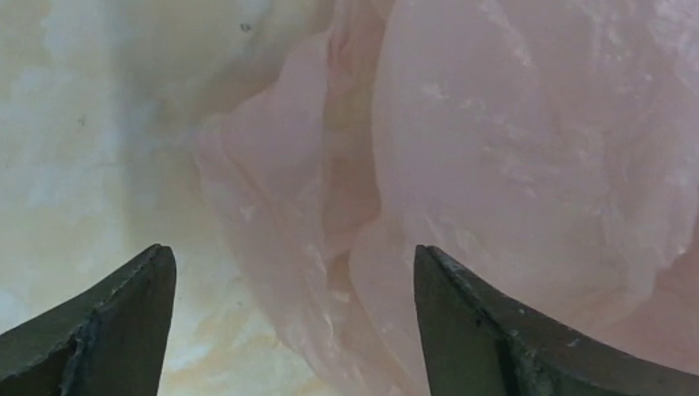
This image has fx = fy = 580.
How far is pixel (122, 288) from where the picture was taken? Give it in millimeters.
roughly 111 mm

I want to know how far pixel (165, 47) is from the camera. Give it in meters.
roughly 0.186 m

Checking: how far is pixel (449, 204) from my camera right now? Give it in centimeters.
roughly 18.4 cm

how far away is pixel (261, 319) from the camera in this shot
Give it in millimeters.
roughly 226 mm

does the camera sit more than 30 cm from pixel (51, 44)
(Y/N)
N

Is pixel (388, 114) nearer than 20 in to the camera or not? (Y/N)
Y

